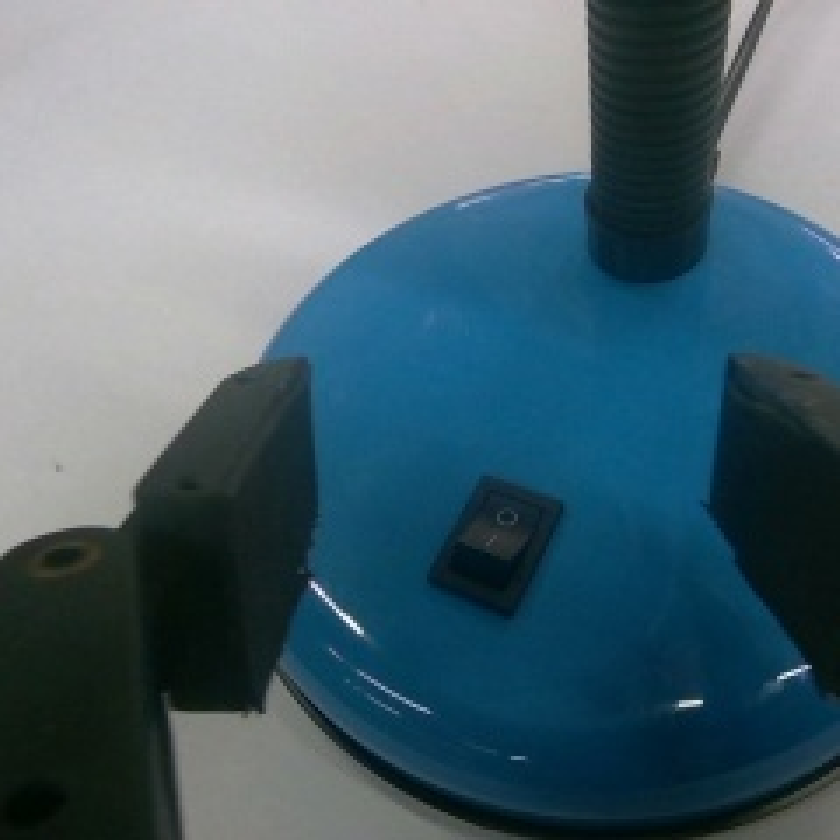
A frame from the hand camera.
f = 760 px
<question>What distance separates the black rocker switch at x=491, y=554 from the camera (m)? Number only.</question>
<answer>0.119</answer>
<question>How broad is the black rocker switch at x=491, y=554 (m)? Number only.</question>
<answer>0.014</answer>
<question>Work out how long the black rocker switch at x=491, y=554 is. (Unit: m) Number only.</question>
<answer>0.020</answer>
